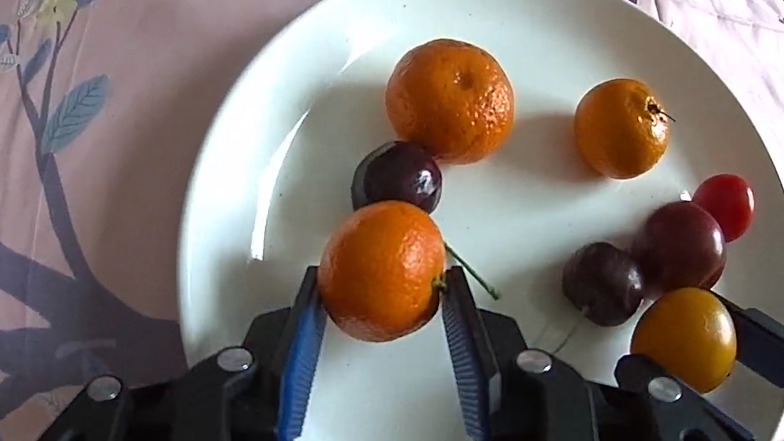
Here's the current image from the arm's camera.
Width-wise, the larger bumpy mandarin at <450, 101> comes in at 4.6 cm.
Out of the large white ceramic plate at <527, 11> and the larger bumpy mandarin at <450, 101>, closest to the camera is the larger bumpy mandarin.
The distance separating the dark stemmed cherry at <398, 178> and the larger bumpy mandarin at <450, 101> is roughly 3.0 cm.
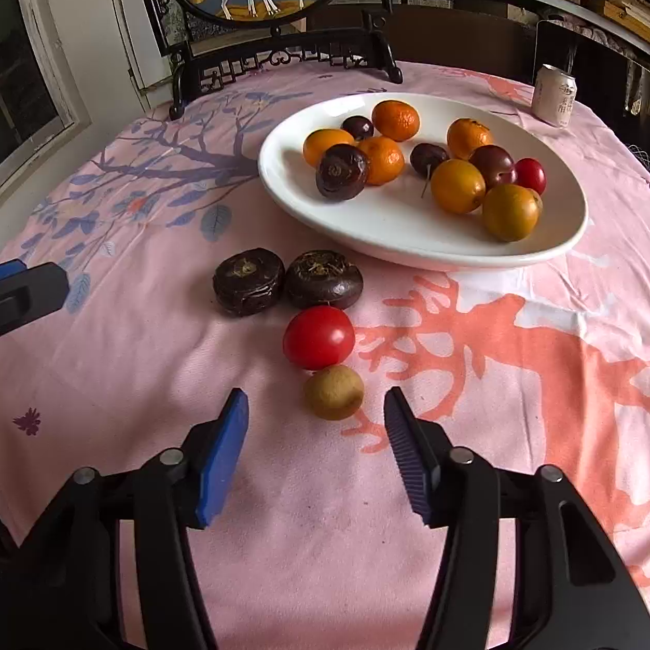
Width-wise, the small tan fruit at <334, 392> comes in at 2.5 cm.
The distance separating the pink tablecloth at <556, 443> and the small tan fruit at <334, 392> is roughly 11.3 cm.
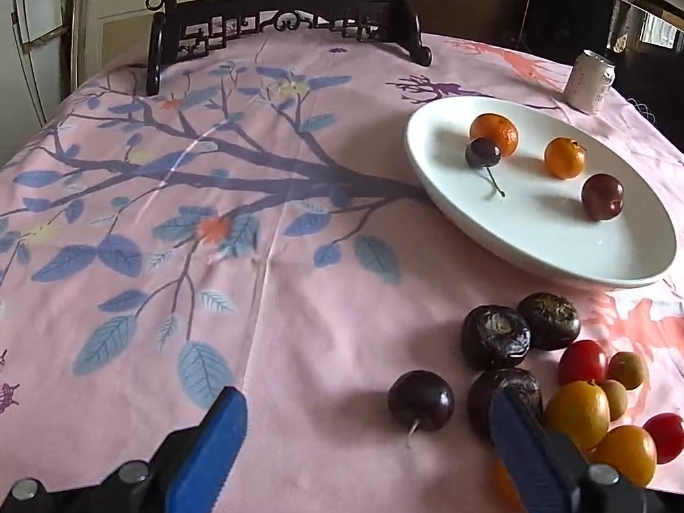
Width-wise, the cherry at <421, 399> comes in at 3.1 cm.
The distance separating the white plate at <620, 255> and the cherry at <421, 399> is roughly 23.3 cm.
